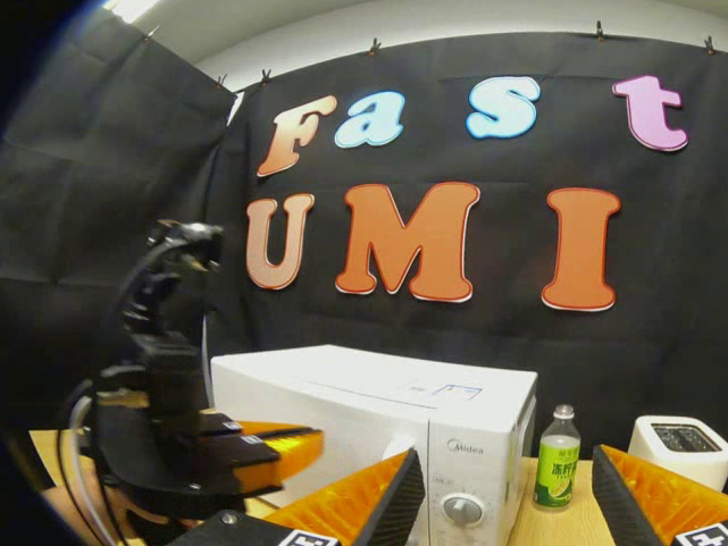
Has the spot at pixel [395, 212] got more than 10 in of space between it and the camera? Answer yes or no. yes
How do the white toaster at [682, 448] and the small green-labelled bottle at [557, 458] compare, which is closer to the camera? the white toaster
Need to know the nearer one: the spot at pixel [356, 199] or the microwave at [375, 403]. the microwave at [375, 403]
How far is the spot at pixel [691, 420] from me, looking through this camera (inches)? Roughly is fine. 13 in
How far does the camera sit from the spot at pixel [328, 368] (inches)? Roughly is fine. 19 in
